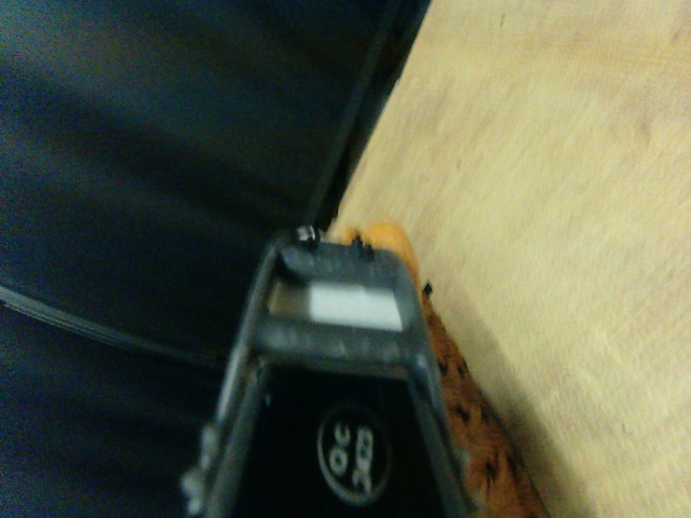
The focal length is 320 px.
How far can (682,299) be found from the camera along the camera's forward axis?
123 mm

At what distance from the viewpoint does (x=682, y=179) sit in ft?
0.44

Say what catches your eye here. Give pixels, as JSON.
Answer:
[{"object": "orange toy", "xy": [374, 235]}, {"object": "wicker basket", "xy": [479, 444]}]
